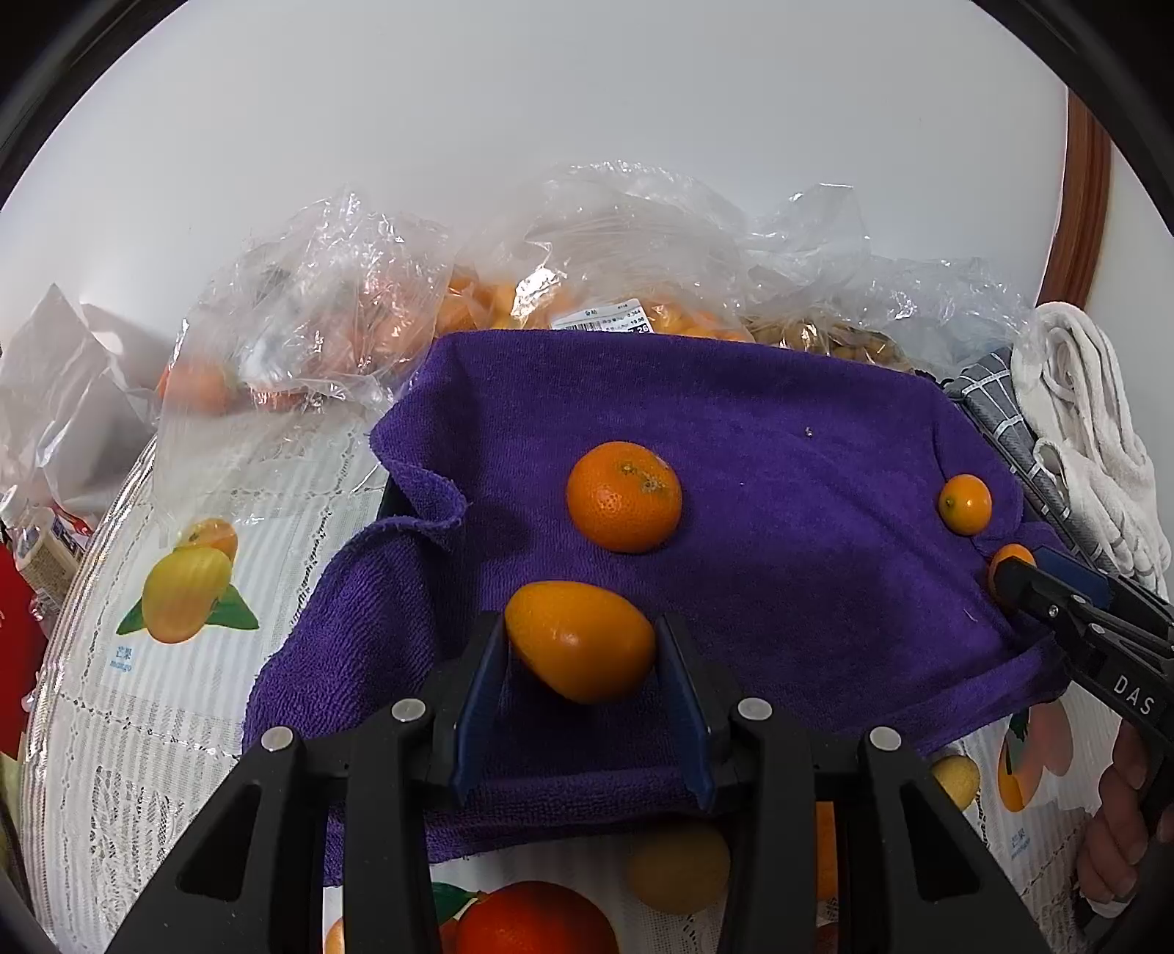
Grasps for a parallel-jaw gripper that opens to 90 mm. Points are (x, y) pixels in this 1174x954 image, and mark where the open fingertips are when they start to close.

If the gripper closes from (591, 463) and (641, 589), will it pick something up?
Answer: Yes

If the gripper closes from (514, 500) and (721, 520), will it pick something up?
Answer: Yes

